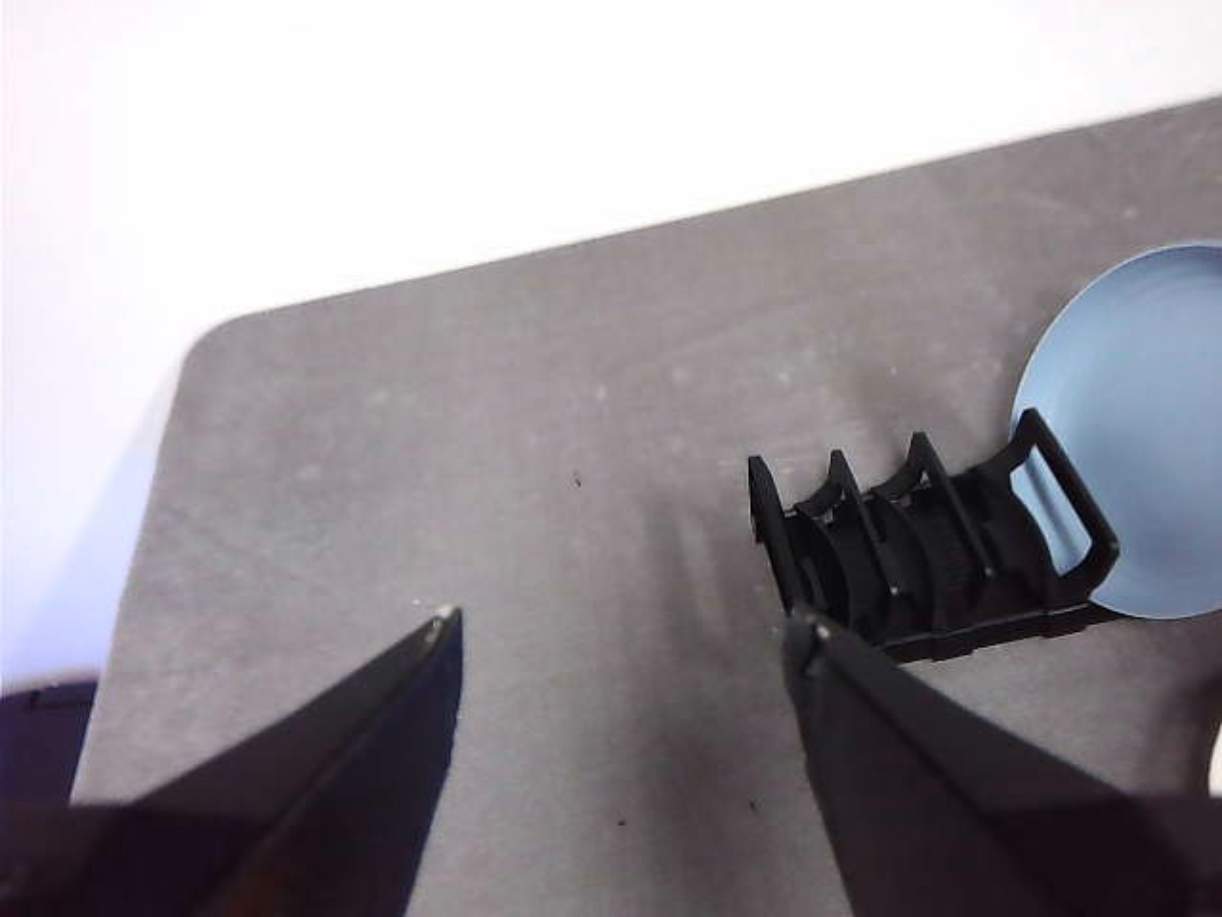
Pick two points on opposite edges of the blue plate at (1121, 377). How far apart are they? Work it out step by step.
True size ≈ 19.6 cm
Edges: (1117, 266), (1117, 610)
Size in pixels = 610 − 266 = 344 px
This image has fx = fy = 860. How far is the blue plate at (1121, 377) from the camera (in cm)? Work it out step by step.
Distance from the camera = focal length × true size / size in pixels = 860 × 19.6 / 344 = 49.0 cm
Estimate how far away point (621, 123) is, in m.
0.750
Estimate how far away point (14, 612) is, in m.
1.054
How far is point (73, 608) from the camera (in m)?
1.066
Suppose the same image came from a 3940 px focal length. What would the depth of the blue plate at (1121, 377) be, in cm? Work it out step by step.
Distance from the camera = focal length × true size / size in pixels = 3940 × 19.6 / 344 = 224.5 cm
